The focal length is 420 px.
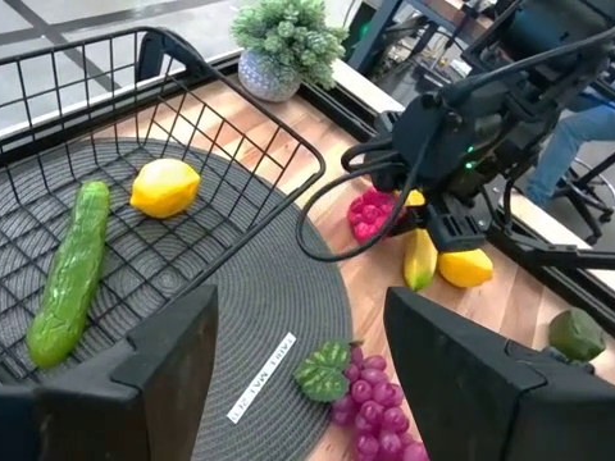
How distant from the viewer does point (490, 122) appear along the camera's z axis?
1.262ft

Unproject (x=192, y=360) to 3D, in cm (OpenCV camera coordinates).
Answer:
(-2.3, 2.6, 8.0)

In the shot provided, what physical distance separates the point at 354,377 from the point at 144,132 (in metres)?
0.345

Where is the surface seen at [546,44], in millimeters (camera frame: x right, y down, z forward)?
(202, -158, 369)

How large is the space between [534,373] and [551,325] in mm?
564

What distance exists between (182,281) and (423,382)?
1.031 feet

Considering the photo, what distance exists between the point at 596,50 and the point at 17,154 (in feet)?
1.677

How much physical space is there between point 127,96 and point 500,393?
50.1 centimetres

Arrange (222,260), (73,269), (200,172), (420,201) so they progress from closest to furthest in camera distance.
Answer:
(222,260) < (73,269) < (200,172) < (420,201)

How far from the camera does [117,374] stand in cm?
5.9

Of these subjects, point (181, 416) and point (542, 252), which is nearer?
point (181, 416)

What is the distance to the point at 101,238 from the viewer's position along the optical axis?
0.324m

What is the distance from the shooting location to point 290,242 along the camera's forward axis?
45.7 centimetres

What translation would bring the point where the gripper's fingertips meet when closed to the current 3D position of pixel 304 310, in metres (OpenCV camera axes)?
(-0.004, 0.059, 0.300)

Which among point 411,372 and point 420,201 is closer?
point 411,372

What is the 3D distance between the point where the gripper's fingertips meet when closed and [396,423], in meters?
0.263

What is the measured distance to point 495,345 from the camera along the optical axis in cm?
7.5

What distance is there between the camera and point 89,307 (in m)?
0.295

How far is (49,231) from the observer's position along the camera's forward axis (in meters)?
0.342

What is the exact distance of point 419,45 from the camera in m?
2.474

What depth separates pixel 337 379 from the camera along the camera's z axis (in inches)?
13.46

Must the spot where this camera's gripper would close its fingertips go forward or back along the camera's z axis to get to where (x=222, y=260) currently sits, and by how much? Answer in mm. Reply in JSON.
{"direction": "forward", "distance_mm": 157}

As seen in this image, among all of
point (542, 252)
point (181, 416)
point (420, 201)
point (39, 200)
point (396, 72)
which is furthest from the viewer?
point (396, 72)

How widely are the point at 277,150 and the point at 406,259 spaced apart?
214 mm

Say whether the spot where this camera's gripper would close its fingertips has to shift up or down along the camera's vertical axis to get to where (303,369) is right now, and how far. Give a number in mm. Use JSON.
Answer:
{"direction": "down", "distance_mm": 99}

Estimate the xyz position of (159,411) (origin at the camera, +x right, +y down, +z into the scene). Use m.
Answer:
(-0.023, 0.028, 0.063)

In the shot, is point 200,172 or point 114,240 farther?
point 200,172
